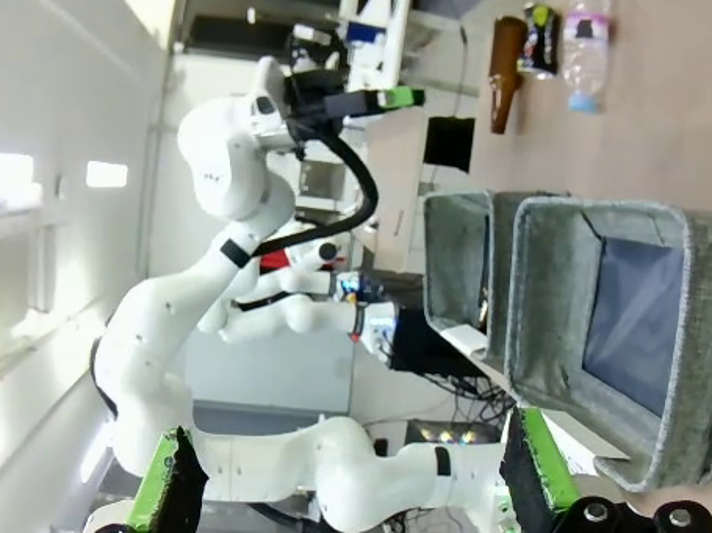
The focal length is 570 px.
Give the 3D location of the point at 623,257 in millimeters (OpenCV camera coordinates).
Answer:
(268, -12, 530)

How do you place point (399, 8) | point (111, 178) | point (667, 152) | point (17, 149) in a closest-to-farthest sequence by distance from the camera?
point (667, 152)
point (399, 8)
point (17, 149)
point (111, 178)

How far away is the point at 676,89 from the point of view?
0.471 m

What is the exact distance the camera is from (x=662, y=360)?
1.520 ft

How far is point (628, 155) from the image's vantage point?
0.562 m

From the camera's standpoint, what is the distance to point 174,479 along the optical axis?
0.378 feet

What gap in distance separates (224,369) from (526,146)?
16.301 ft

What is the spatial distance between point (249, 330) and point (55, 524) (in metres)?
2.917

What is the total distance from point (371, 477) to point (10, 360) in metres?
2.703

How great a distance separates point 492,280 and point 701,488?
0.338 meters

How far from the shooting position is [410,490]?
2.736ft

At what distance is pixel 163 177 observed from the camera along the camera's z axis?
517.2 cm

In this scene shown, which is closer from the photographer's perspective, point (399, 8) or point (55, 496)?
point (399, 8)

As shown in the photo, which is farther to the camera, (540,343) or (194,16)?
(194,16)

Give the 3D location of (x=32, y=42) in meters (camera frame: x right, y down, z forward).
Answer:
(-1.734, -1.251, 2.595)

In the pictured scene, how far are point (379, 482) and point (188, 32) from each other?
202.97 inches

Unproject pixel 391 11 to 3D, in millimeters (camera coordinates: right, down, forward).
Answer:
(130, -875, 1827)

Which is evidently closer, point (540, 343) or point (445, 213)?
point (540, 343)

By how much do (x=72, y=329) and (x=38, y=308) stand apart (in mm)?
652

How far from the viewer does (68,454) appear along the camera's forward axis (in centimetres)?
358.3

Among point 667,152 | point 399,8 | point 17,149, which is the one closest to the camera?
point 667,152

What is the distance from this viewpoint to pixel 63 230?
3.353 m

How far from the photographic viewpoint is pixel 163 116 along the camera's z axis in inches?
201.13
